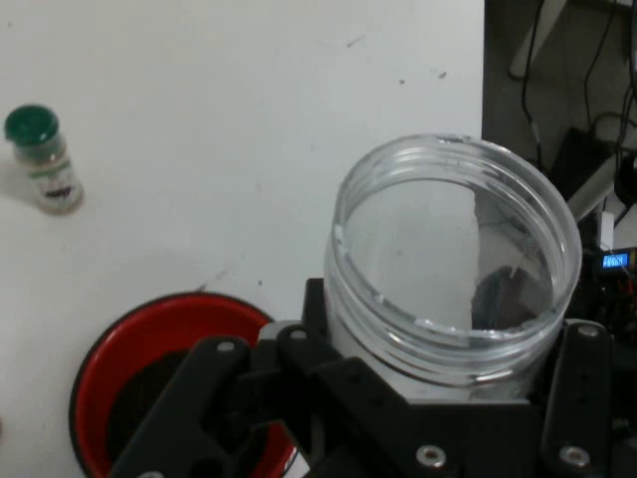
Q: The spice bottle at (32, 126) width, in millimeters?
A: ~32 mm
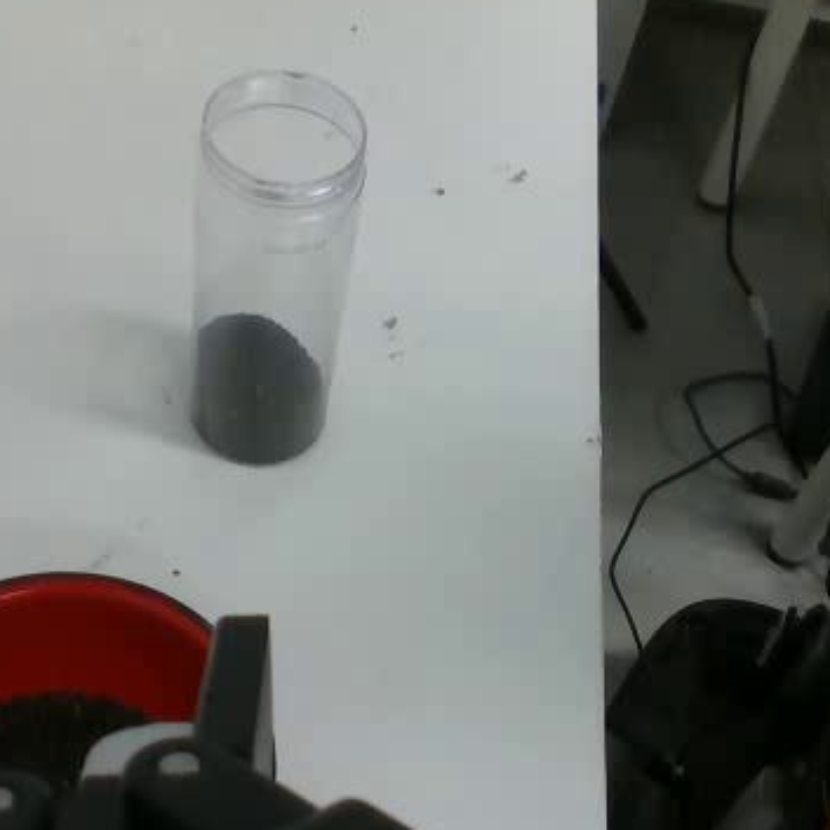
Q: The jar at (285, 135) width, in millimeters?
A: ~61 mm
